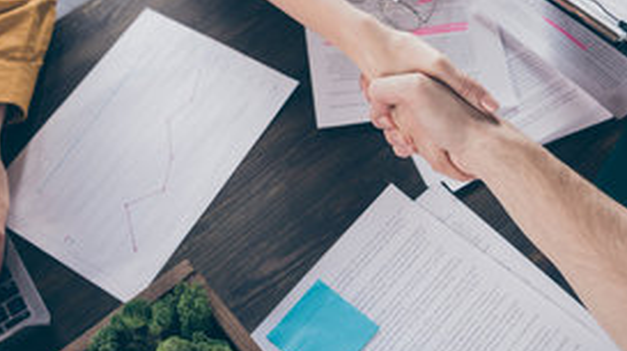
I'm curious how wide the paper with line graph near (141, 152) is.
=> 17.8 cm
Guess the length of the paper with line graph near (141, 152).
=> 27.7 cm
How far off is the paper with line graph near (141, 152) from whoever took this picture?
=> 83.6 cm
